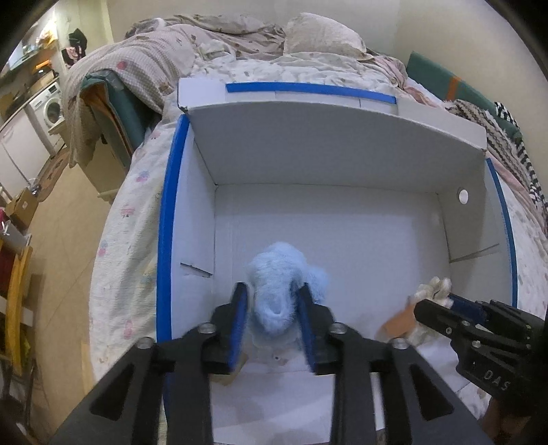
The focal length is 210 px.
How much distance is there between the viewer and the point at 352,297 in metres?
0.211

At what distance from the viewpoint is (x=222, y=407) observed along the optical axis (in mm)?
160

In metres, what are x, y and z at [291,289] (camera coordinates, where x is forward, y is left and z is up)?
(0.122, -0.012, -0.033)

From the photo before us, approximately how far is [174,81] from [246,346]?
624 millimetres

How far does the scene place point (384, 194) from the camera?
0.809ft

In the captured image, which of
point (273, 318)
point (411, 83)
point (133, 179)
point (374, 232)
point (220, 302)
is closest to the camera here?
point (273, 318)

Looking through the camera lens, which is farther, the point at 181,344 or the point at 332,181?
the point at 332,181

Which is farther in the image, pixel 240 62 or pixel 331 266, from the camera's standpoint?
pixel 240 62

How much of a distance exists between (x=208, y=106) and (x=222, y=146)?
47 mm

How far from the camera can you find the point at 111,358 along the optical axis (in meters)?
0.170

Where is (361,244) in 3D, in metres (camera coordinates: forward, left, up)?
(0.228, -0.104, -0.013)

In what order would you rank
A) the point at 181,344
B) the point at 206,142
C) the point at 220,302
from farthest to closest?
the point at 220,302 → the point at 206,142 → the point at 181,344

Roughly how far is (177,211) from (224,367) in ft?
0.316

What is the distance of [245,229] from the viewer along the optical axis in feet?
0.757

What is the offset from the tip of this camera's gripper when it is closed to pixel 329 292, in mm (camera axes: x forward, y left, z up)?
(83, -62, -28)

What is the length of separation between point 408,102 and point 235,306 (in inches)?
17.40

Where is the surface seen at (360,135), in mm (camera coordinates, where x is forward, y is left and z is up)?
(159, -78, 86)

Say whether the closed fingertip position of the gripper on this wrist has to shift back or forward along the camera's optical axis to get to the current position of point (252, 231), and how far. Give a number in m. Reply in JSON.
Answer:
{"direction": "forward", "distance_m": 0.100}

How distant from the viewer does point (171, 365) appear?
0.204 feet

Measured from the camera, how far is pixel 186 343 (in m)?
0.069

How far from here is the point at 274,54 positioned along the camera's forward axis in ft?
2.547

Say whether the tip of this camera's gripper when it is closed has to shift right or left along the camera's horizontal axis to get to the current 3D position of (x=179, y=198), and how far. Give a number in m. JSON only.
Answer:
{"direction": "left", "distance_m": 0.060}

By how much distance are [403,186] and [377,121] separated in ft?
0.443

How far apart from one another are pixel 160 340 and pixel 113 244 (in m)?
0.224

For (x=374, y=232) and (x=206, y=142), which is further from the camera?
(x=374, y=232)

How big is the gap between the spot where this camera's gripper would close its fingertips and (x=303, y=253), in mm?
101

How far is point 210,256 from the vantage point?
8.14 inches
